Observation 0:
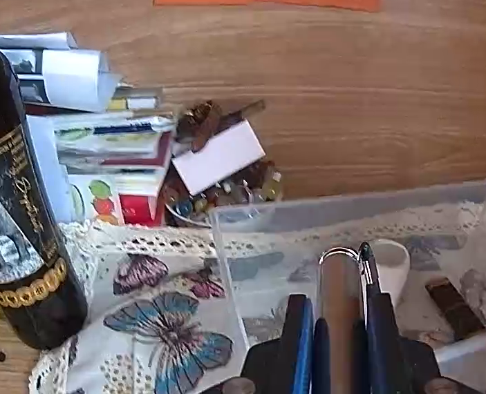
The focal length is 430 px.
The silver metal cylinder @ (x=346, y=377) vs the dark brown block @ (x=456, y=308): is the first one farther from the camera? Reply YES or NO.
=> NO
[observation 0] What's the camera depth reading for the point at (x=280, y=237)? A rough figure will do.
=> 359mm
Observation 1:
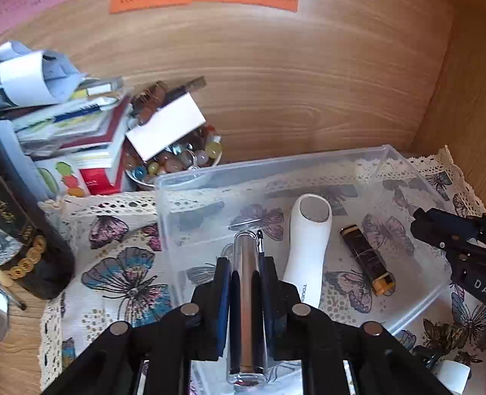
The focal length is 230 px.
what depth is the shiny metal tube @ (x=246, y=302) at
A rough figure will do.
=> 97mm
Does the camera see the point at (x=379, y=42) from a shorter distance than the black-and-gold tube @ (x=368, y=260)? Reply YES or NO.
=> NO
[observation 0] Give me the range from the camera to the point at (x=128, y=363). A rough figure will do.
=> 269mm
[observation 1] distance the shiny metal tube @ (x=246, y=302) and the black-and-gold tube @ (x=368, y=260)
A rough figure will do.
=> 152mm
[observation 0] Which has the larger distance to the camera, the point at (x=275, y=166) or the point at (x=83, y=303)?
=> The point at (x=275, y=166)
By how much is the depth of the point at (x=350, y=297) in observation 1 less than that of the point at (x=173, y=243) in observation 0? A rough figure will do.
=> 165mm
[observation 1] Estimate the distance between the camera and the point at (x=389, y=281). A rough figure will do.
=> 176mm
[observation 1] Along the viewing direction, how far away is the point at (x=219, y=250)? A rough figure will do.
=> 207mm
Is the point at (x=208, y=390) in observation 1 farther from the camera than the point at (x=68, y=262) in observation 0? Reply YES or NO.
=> NO
